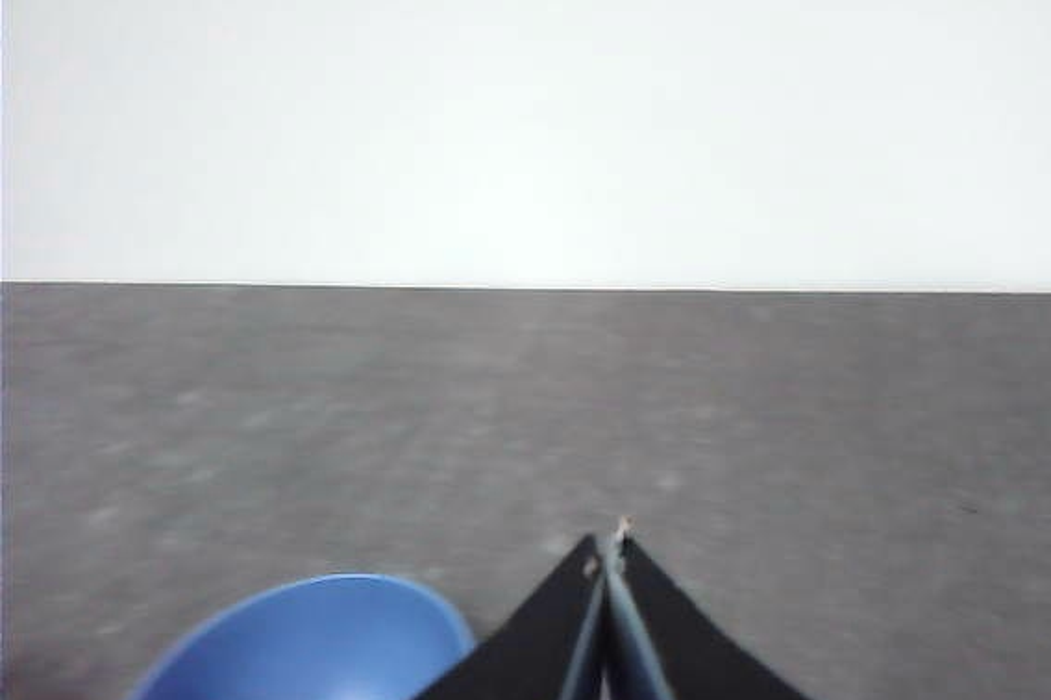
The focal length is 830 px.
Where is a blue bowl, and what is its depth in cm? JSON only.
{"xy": [298, 663], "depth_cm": 41.0}
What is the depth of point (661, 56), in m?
0.68
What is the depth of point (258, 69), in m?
0.73
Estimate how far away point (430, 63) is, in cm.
70.8
